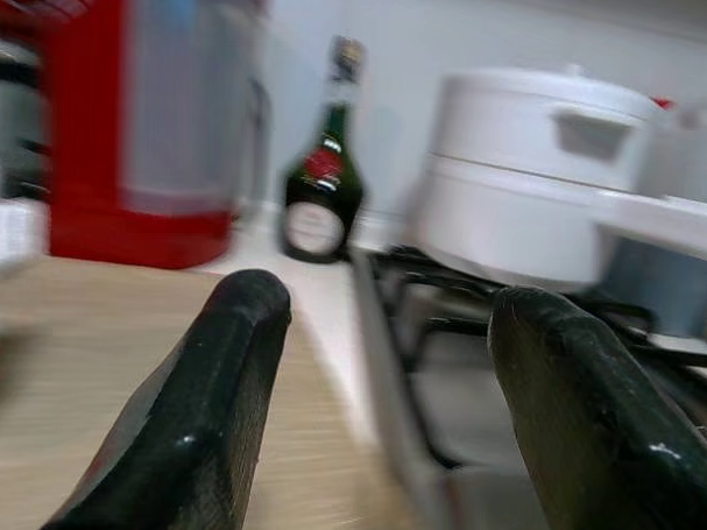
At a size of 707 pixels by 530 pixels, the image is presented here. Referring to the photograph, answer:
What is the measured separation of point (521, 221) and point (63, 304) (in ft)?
1.151

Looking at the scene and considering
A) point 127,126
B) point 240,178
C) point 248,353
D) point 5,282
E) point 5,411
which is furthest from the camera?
point 240,178

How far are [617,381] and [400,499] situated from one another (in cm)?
15.7

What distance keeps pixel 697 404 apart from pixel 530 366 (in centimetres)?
36.3

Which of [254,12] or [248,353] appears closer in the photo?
[248,353]

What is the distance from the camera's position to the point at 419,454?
21.9 cm

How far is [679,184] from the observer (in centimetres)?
49.2

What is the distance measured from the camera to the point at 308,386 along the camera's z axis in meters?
0.278

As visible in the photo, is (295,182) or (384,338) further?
(295,182)

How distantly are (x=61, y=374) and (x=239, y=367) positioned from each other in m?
0.223

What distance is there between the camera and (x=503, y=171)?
393mm

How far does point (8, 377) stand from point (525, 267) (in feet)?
1.191

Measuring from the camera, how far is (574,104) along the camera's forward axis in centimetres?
36.5

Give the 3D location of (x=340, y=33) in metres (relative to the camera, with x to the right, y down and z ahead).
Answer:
(-0.016, -0.286, 0.576)

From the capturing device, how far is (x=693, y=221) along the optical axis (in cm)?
34.3

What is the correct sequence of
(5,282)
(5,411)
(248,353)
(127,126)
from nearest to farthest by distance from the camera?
(248,353), (5,411), (5,282), (127,126)

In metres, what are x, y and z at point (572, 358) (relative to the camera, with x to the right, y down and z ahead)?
(0.032, 0.014, 0.070)

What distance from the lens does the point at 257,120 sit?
56.7 cm

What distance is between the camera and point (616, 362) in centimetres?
6.7

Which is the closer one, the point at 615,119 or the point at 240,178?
the point at 615,119

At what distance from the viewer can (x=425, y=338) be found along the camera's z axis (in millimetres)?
303

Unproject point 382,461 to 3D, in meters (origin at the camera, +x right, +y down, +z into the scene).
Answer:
(0.013, 0.092, 0.223)

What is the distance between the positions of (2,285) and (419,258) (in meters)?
0.380
